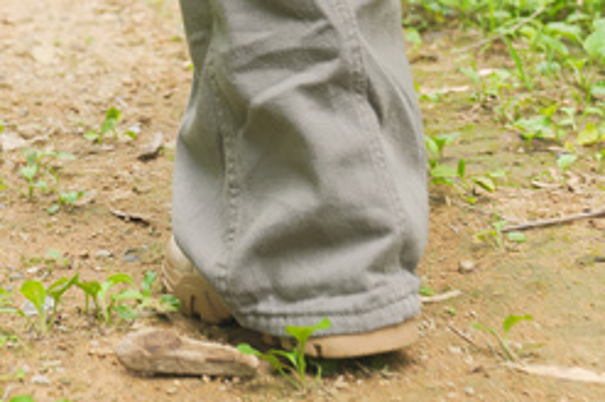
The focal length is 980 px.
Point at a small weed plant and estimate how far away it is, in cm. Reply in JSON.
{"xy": [290, 356], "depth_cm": 83.4}
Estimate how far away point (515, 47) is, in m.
1.560
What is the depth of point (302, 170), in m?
0.834
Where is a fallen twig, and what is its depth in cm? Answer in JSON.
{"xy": [598, 378], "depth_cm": 84.4}
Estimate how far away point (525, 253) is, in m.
1.043
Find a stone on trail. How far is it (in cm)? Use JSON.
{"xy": [182, 356], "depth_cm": 85.8}
